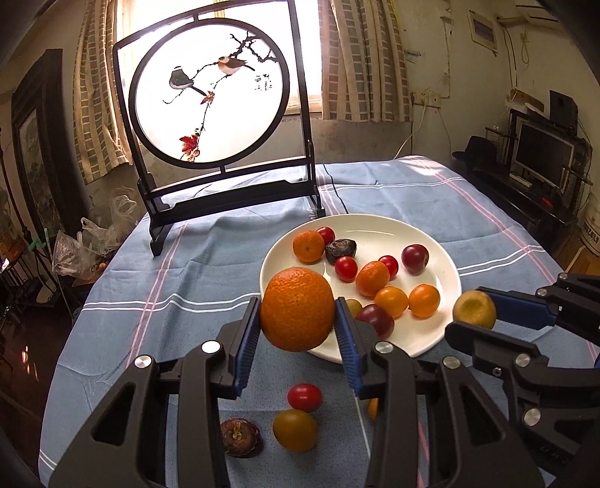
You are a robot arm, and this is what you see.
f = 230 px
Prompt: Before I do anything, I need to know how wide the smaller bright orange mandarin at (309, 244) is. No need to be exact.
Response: 4 cm

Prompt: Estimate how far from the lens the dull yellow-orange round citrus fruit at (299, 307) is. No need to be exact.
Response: 10 cm

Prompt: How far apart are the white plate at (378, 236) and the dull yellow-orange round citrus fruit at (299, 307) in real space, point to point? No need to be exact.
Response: 29 cm

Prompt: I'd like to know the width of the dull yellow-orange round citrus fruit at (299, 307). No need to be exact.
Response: 4 cm

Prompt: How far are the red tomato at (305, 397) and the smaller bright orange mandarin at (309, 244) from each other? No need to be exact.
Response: 19 cm

